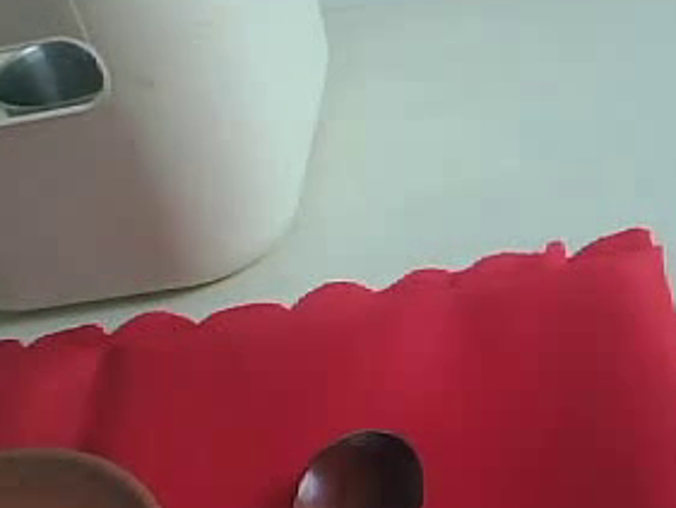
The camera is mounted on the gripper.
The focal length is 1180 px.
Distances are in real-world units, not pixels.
distance the spot at x=174, y=292 to the spot at x=186, y=408 ... 87 millimetres.
dist the spot at x=617, y=18 to the spot at x=489, y=140 ... 121 millimetres.
the spot at x=186, y=408 camera depth ... 420 millimetres.
the spot at x=617, y=18 depth from viewpoint ... 600 millimetres.
the spot at x=489, y=140 distance to camera ... 533 millimetres.
nearer the camera, the spot at x=412, y=347 or the spot at x=174, y=292 ... The spot at x=412, y=347.
distance from camera to the spot at x=172, y=357 ... 445 millimetres.
the spot at x=268, y=364 range from camera ... 428 millimetres.
